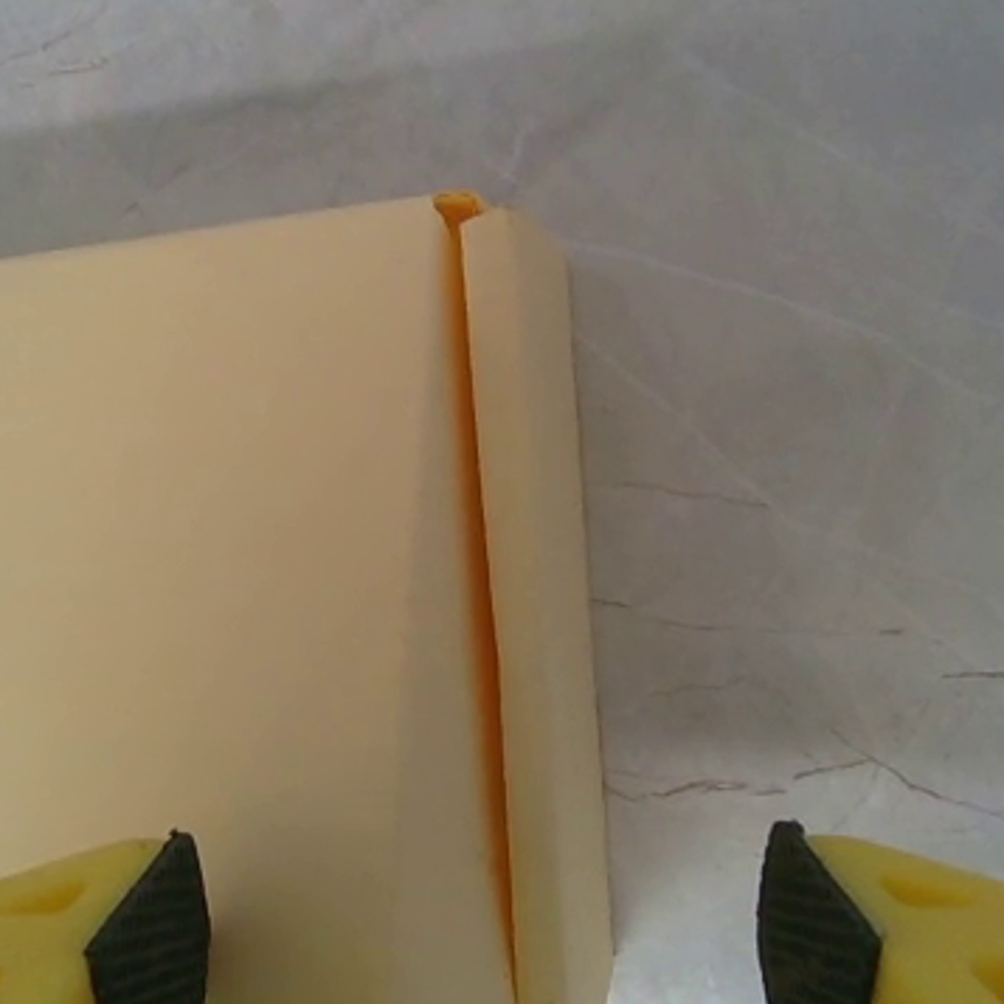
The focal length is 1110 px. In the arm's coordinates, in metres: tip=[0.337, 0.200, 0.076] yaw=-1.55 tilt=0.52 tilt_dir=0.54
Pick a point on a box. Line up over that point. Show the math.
Box: at (1, 645)
Where the gripper would land: (534, 825)
Gap right in the picture ≈ -0.055 m
Gap up in the picture ≈ 0.018 m
Picture right, in the arm's axes = (cos(yaw), sin(yaw)) = (cos(-1.55), sin(-1.55)) = (0.021, -1.000)
Picture up, in the arm's axes = (-sin(yaw), cos(yaw)) = (1.000, 0.021)
Move = gap right · picture right + gap up · picture up = -0.055 · (0.021, -1.000) + 0.018 · (1.000, 0.021) = (0.017, 0.055) m
New position = tip + move = (0.337, 0.200) + (0.017, 0.055) = (0.354, 0.255) m
Distance to move = √(0.017² + 0.055²) = 0.058 m
Lined up before moving (within 0.02 m)? 0.058 ≥ 0.02, so no
